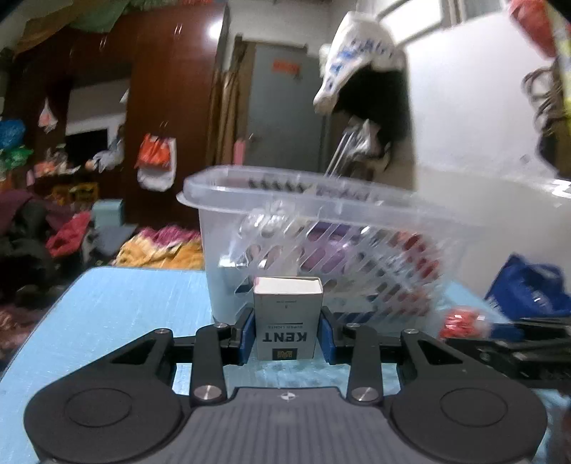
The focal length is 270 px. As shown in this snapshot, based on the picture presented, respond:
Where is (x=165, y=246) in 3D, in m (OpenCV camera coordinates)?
(-0.496, -0.026, 1.027)

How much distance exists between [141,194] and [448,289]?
238.5cm

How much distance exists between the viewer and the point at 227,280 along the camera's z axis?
207mm

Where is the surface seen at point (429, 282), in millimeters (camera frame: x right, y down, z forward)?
(143, 30, 235)

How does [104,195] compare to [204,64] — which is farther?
[104,195]

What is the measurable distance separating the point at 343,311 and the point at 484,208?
0.803 m

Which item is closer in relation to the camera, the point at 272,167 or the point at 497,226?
the point at 497,226

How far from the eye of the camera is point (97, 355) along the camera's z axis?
0.551 ft

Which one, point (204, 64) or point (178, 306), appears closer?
point (178, 306)

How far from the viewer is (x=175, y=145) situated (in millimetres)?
2003

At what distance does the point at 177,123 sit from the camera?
1935mm

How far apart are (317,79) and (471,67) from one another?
1.976 metres

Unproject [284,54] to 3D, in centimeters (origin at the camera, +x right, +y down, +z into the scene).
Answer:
(-0.2, -198.4, 210.7)

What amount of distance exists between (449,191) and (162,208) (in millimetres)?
2169

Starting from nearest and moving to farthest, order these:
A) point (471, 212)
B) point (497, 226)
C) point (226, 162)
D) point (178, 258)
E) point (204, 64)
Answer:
point (497, 226) → point (471, 212) → point (178, 258) → point (204, 64) → point (226, 162)

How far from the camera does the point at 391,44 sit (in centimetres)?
102.0

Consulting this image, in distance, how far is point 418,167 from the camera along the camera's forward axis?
107.3 cm

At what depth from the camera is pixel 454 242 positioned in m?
0.215

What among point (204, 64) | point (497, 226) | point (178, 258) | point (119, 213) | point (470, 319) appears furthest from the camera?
point (119, 213)

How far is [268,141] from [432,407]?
2.642m

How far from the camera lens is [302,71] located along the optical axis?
2206 millimetres

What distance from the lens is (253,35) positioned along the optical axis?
2.145 meters

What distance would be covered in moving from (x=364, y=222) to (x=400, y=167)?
1233mm
